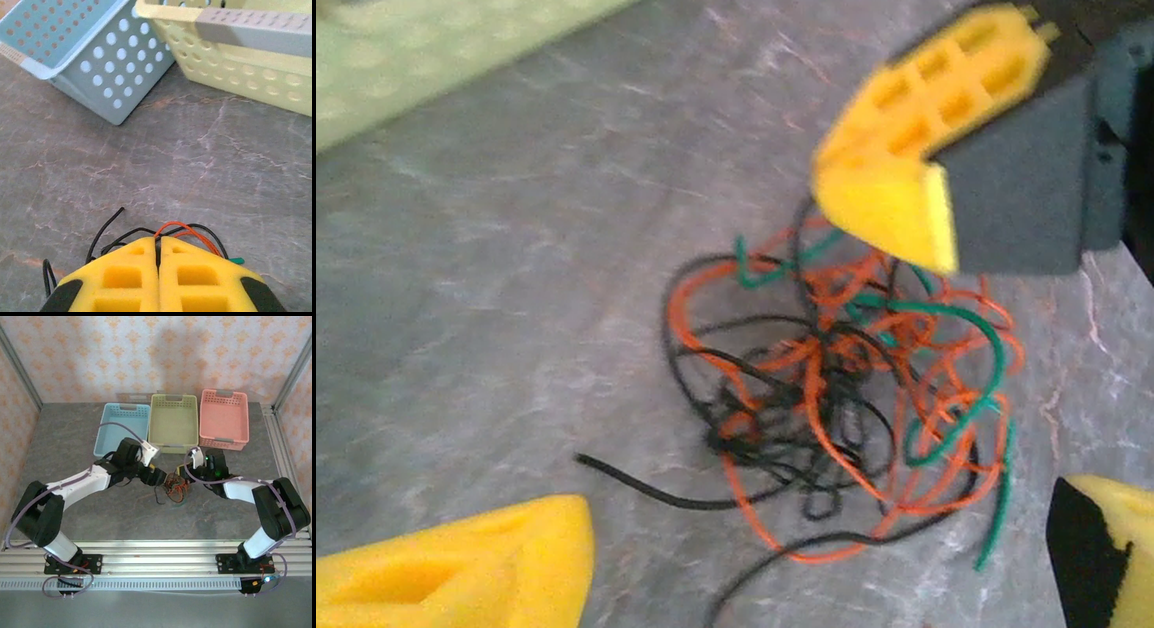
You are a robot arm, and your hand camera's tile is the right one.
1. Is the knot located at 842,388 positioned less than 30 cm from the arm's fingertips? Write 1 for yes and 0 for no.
1
